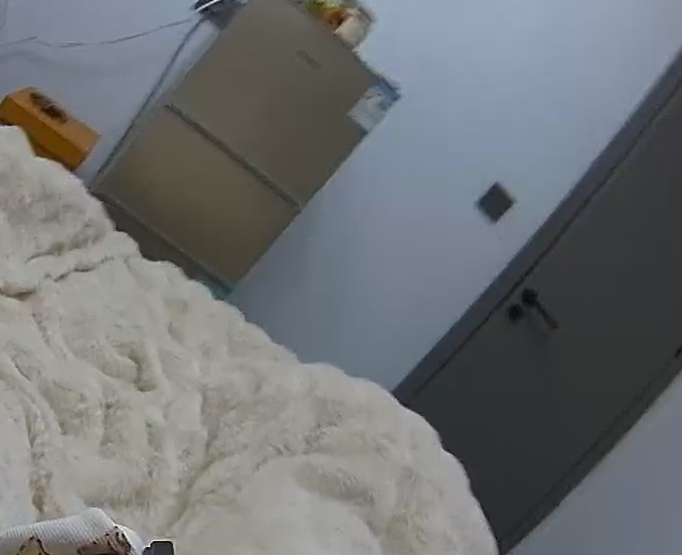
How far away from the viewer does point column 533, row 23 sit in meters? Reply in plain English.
The camera depth at point column 533, row 23 is 2.01 m.
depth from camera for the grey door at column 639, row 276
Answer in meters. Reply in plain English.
Relative to the camera, the grey door at column 639, row 276 sits at a depth of 2.29 m.
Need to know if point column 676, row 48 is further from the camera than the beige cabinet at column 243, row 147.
yes
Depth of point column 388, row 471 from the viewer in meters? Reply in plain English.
By my estimate, point column 388, row 471 is 0.76 m from the camera.
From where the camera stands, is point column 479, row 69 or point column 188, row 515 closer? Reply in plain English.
Out of point column 479, row 69 and point column 188, row 515, closest to the camera is point column 188, row 515.
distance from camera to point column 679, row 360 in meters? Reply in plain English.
Seen from the camera, point column 679, row 360 lies at a depth of 2.43 m.
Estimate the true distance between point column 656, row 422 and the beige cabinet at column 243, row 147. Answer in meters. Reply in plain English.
distance from point column 656, row 422 to the beige cabinet at column 243, row 147 is roughly 1.73 m
